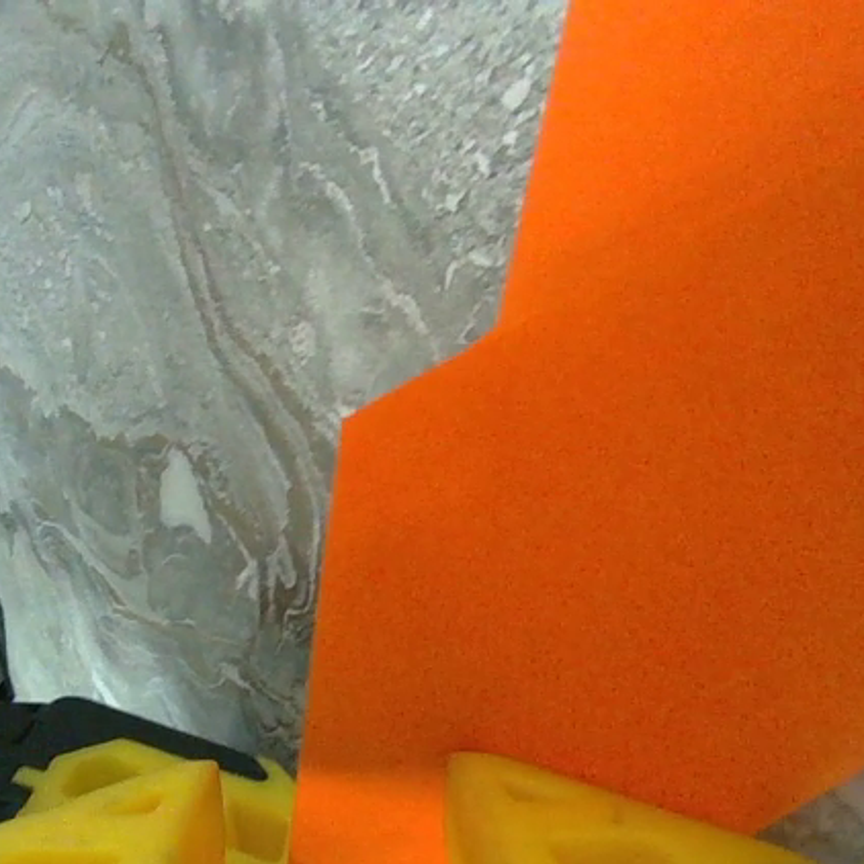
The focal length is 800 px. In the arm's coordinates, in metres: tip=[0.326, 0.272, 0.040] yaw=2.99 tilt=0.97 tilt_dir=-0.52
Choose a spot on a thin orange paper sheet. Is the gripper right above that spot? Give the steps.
Thin orange paper sheet: pixel (656, 547)
Where the gripper would land: (378, 778)
Error right in the picture ≈ 0.034 m
Error up in the picture ≈ 0.034 m
Picture right, in the arm's axes = (cos(yaw), sin(yaw)) = (cos(2.99), sin(2.99)) = (-0.989, 0.151)
Picture up, in the arm's axes = (-sin(yaw), cos(yaw)) = (-0.151, -0.989)
Move = error right × picture right + error up × picture up = 0.034 × (-0.989, 0.151) + 0.034 × (-0.151, -0.989) = (-0.039, -0.028) m
New position = tip + move = (0.326, 0.272) + (-0.039, -0.028) = (0.287, 0.244) m
Length of the move = √((-0.039)² + (-0.028)²) = 0.048 m
Lined up (within 0.02 m)? 0.048 ≥ 0.02, so no
